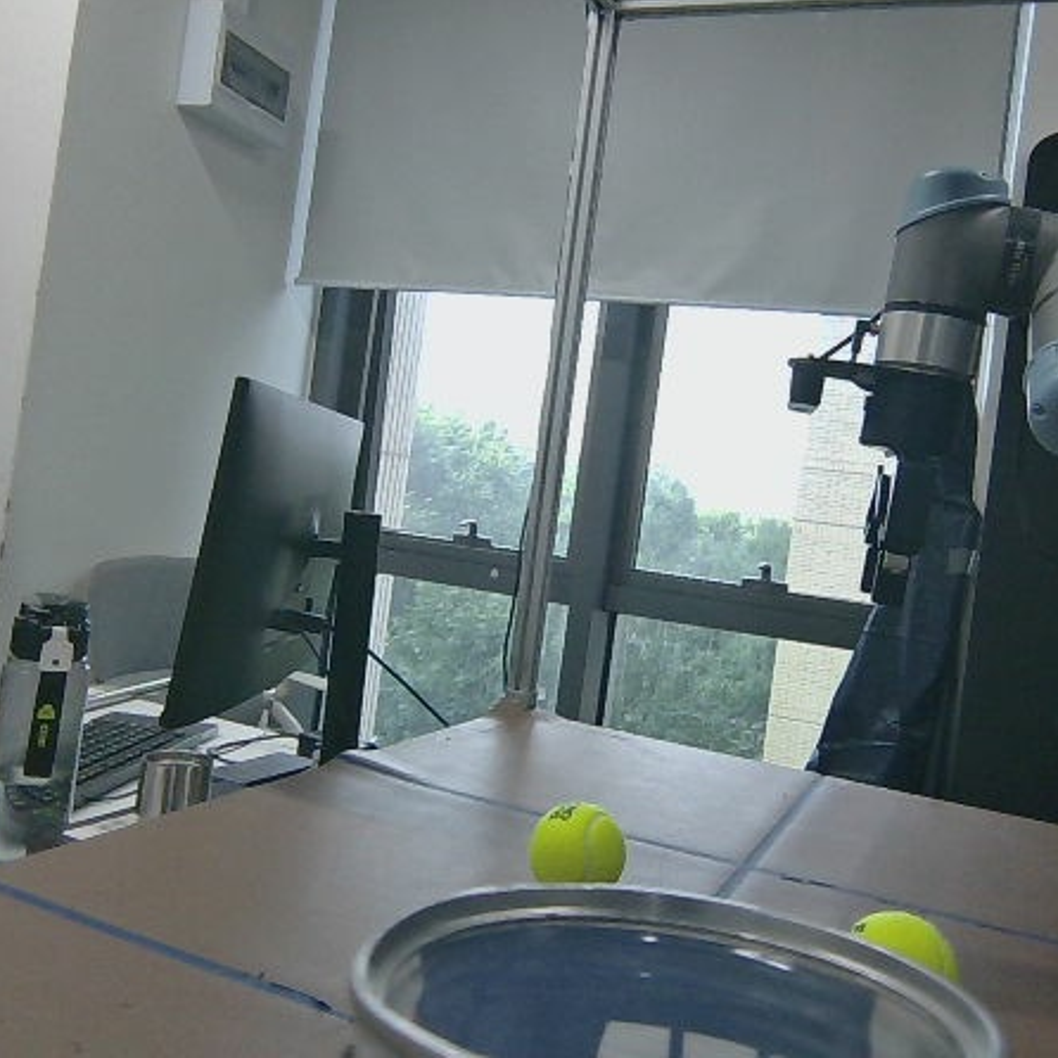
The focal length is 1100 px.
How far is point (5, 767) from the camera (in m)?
0.91
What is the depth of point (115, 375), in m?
2.37
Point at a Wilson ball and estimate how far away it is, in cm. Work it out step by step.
Position in the image: (575, 843)
Edges: (532, 842), (622, 842)
Apparent size = 622 − 532 = 90 px
Real size ≈ 6.1 cm
Depth = focal length × real size ÷ apparent size = 1100 × 6.1 ÷ 90 = 74.6 cm
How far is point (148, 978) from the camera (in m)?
0.57
